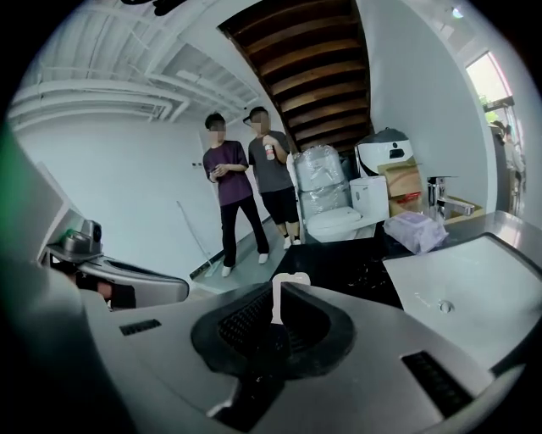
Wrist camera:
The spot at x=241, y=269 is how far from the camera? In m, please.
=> The depth is 1.47 meters.
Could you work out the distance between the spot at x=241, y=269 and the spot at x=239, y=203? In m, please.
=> I get 0.78 meters.
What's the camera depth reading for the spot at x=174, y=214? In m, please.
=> It's about 1.40 meters away.
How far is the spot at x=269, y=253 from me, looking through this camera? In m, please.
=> The spot at x=269, y=253 sits about 1.67 meters away.
